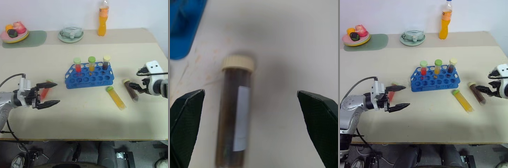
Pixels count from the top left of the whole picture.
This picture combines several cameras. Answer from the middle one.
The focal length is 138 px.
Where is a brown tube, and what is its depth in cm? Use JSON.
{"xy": [235, 124], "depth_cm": 13.2}
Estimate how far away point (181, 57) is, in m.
0.169
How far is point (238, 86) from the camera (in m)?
0.139
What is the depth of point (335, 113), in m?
0.065
